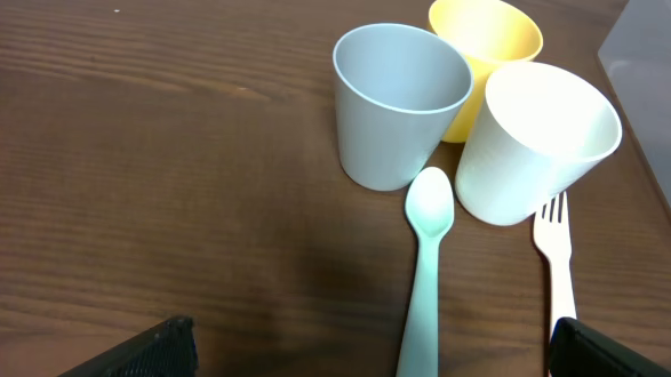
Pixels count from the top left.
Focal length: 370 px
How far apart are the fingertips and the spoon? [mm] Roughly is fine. 161 mm
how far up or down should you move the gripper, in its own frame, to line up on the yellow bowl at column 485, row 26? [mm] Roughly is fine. up: 71 mm
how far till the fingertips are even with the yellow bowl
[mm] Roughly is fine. 223 mm
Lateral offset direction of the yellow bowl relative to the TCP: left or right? right
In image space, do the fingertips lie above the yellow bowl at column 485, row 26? no
